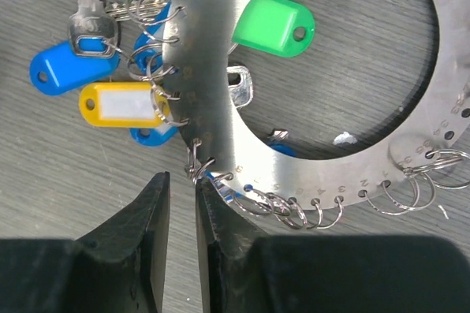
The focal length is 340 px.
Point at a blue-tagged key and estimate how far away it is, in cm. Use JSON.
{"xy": [63, 71], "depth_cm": 16.3}
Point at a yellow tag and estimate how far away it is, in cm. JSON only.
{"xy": [114, 102], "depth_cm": 16.1}
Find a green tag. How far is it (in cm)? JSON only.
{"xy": [274, 30], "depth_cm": 14.1}
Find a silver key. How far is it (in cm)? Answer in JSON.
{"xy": [93, 24], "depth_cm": 15.5}
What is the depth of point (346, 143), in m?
0.163
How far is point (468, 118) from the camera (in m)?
0.150
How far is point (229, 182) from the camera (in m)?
0.163
